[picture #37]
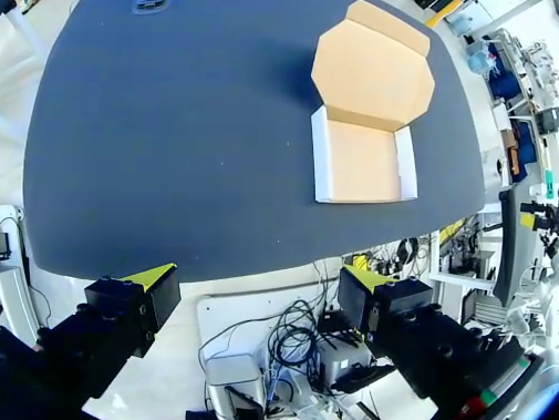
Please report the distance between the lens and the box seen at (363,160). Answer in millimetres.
383 mm.
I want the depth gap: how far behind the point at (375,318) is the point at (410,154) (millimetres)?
308 mm.
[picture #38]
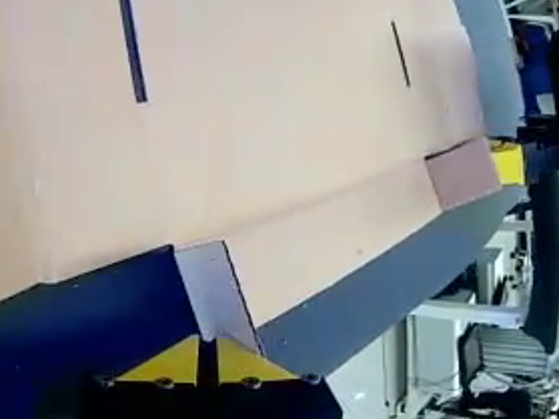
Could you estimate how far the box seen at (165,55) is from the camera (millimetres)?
130 mm.
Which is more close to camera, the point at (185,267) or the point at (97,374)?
The point at (97,374).
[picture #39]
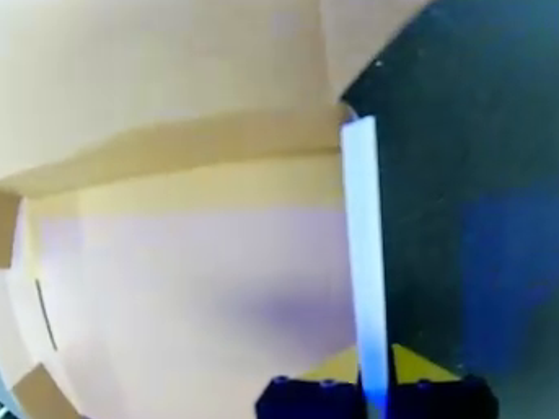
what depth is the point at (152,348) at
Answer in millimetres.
141 mm.
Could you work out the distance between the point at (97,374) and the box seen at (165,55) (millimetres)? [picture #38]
105 mm.
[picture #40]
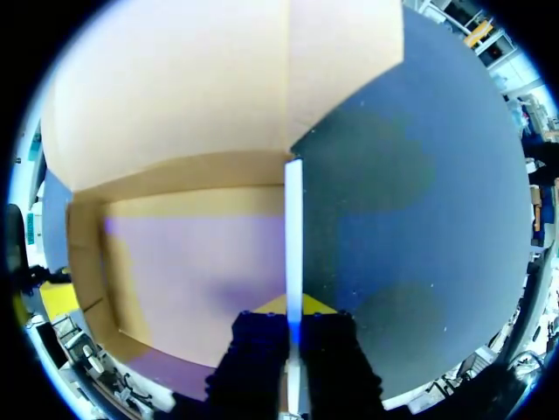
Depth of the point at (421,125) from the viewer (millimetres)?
104 mm.
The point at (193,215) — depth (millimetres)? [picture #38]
137 mm.
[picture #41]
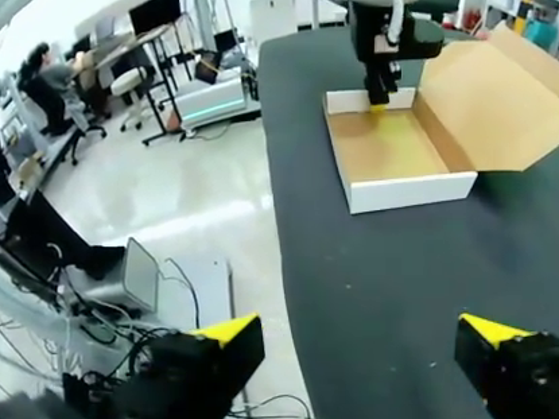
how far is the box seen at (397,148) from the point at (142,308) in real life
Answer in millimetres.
1023 mm.
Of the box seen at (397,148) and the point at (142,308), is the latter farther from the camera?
Yep.
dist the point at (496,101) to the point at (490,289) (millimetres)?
222 mm.
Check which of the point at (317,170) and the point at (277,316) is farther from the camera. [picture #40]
The point at (317,170).
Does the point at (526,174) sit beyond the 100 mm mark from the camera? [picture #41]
Yep.
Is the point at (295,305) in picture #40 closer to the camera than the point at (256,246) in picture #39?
Yep.
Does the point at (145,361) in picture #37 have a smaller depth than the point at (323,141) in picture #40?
Nope.
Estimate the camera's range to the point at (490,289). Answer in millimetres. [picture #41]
207 mm.
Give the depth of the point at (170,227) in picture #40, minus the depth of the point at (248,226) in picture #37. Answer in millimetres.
-221 mm.
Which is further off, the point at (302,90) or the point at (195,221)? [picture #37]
The point at (302,90).
